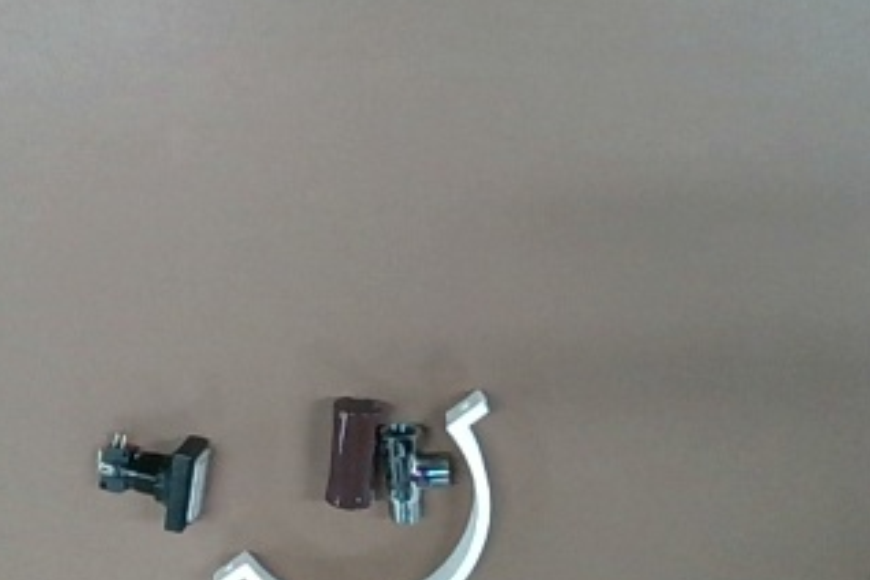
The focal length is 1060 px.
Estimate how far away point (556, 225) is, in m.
0.607
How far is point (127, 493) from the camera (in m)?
0.654
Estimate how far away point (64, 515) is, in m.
0.660
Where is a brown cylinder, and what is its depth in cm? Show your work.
Position in the image: (359, 417)
Edge pixels: (352, 508), (363, 399)
Size in pixels = sqrt((363 - 352)^2 + (508 - 399)^2) = 110 px
Physical size ≈ 6.5 cm
Depth = focal length * physical size / size in pixels = 1060 * 6.5 / 110 = 62.6 cm
